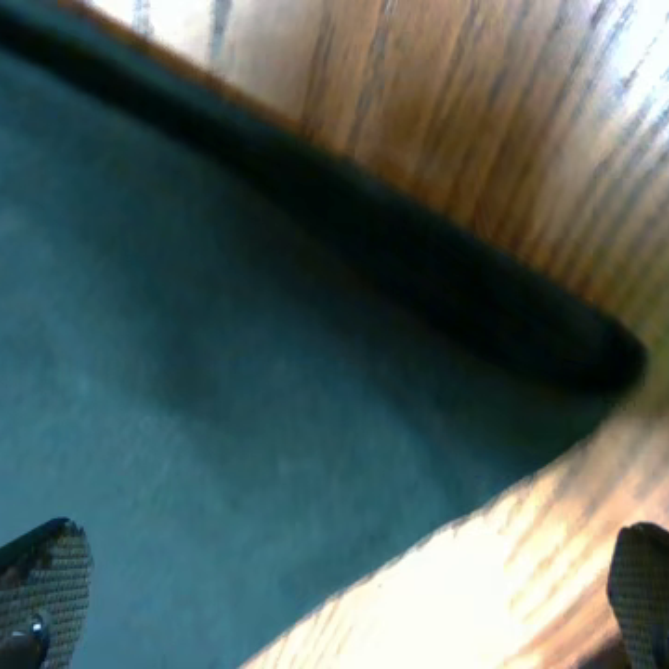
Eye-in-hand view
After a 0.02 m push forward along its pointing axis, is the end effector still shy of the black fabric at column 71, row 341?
Yes
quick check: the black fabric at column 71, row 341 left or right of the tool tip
Left
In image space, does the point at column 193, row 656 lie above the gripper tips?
No
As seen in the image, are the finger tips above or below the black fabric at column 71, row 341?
Below
